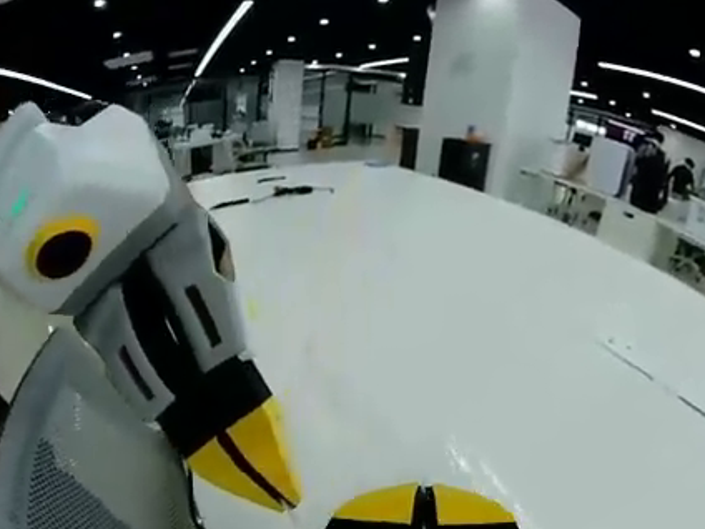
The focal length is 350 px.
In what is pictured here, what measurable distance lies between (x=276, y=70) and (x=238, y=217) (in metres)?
5.851

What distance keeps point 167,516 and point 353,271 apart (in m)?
0.503

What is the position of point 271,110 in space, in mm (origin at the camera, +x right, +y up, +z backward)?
(-1553, 2789, -5851)

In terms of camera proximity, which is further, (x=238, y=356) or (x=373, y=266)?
(x=373, y=266)

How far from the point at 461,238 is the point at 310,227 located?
0.376m

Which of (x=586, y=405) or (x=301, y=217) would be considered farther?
(x=301, y=217)

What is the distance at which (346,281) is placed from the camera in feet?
2.004

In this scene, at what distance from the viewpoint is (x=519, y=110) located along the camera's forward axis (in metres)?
2.290

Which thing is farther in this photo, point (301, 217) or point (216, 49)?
point (216, 49)

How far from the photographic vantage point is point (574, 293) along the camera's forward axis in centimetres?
59.8

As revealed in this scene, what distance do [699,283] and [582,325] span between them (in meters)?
3.700

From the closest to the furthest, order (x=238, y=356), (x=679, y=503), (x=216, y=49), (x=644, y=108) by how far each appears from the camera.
(x=238, y=356), (x=679, y=503), (x=644, y=108), (x=216, y=49)

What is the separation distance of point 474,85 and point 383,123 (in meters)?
3.303

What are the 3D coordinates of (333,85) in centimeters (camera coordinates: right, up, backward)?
(-48.1, 326.9, -584.5)

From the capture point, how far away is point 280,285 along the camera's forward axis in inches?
23.56

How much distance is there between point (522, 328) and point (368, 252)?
14.14 inches

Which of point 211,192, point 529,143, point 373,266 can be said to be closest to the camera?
point 373,266

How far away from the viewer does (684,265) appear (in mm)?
2669

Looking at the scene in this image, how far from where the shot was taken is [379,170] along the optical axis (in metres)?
1.663

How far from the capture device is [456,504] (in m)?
0.076

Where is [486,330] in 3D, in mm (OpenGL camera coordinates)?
(196, -96, -483)

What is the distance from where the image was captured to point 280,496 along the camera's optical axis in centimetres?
12.6

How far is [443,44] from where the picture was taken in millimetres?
2622
